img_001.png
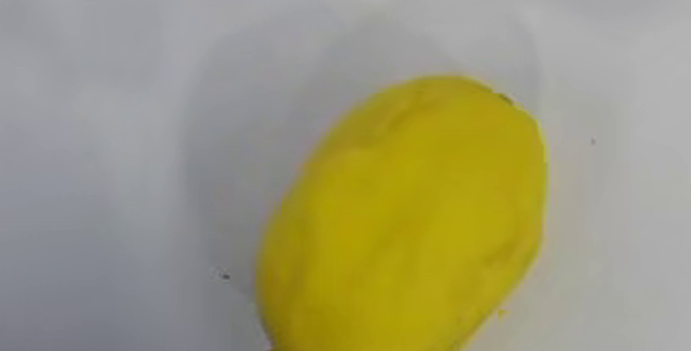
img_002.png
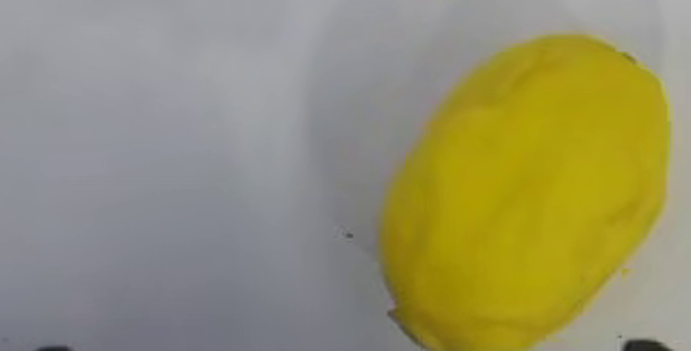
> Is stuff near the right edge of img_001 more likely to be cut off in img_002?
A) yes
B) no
A)
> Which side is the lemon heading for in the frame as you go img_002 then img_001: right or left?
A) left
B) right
A)
